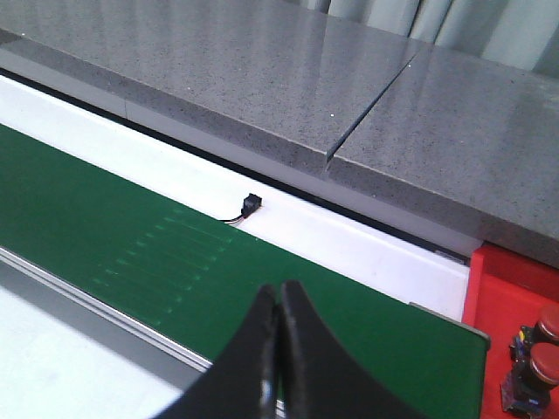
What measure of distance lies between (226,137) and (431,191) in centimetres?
29.6

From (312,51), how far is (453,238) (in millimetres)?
468

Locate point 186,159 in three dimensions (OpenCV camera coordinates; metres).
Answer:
(-0.142, -0.064, 0.680)

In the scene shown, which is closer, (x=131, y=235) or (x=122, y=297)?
(x=122, y=297)

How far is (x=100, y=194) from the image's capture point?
0.49 m

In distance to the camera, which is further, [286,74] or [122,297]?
[286,74]

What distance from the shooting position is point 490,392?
43.5cm

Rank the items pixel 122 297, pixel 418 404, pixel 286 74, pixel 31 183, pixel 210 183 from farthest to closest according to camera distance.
pixel 286 74 → pixel 210 183 → pixel 31 183 → pixel 122 297 → pixel 418 404

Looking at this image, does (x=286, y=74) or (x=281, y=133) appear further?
(x=286, y=74)

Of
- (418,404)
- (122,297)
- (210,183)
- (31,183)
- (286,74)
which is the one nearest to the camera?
(418,404)

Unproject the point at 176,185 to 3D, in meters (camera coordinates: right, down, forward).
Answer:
(-0.145, -0.021, 0.628)

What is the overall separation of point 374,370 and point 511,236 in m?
0.27

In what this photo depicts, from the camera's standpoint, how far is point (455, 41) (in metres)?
1.01

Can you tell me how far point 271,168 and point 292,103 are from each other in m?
0.11

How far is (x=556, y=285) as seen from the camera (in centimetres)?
52.7

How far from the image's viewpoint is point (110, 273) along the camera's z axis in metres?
0.41

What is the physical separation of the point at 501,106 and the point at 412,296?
1.416 feet

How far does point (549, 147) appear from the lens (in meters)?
0.67

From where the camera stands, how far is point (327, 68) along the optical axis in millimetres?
790

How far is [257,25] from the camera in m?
0.92

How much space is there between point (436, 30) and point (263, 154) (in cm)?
63.9

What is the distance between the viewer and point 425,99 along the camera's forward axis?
740 millimetres

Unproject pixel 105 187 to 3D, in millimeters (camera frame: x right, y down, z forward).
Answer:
(-200, -14, 505)
